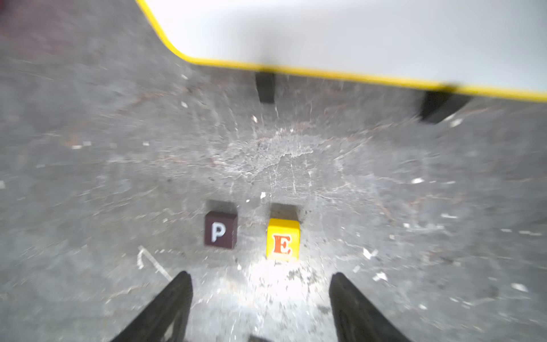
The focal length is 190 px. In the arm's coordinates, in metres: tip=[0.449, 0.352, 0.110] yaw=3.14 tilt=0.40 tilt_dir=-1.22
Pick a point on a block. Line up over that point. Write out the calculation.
Block: at (283, 229)
Going straight down, the gripper lands at: (278, 221)
Gap right in the picture ≈ 0.006 m
Gap up in the picture ≈ -0.005 m
Picture right, in the arm's axes = (cos(yaw), sin(yaw)) = (cos(3.14), sin(3.14)) = (-1.000, 0.002)
Picture up, in the arm's axes = (-sin(yaw), cos(yaw)) = (-0.002, -1.000)
Move = gap right · picture right + gap up · picture up = 0.006 · (-1.000, 0.002) + (-0.005) · (-0.002, -1.000) = (-0.006, 0.005) m
New position = tip + move = (0.449, 0.352) + (-0.006, 0.005) = (0.443, 0.357) m
Length of the move = √((-0.006)² + 0.005²) = 0.008 m
Lined up already (within 0.02 m)? 0.008 < 0.02, so yes
